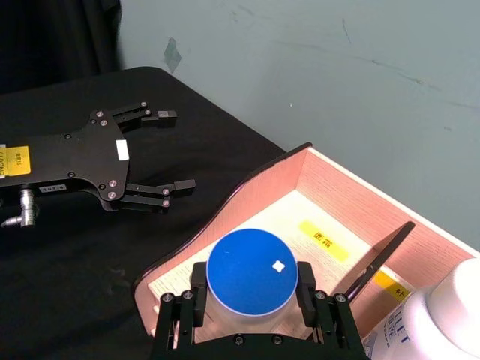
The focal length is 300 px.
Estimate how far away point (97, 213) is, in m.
0.365
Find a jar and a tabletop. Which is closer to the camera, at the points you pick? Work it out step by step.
Jar: at (251, 275), depth ≈ 15.6 cm
Tabletop: at (68, 248), depth ≈ 32.6 cm
Depths: 15.6 < 32.6
Answer: jar
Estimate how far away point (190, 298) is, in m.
0.144
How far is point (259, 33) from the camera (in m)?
0.448
